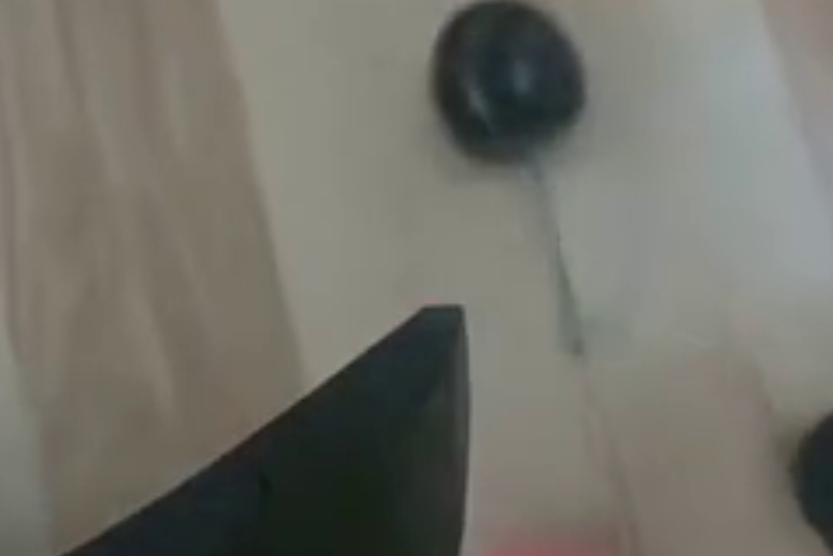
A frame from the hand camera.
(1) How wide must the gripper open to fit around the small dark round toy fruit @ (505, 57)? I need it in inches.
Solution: 0.9 inches or so.
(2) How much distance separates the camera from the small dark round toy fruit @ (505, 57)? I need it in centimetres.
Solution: Looks like 16.8 centimetres.
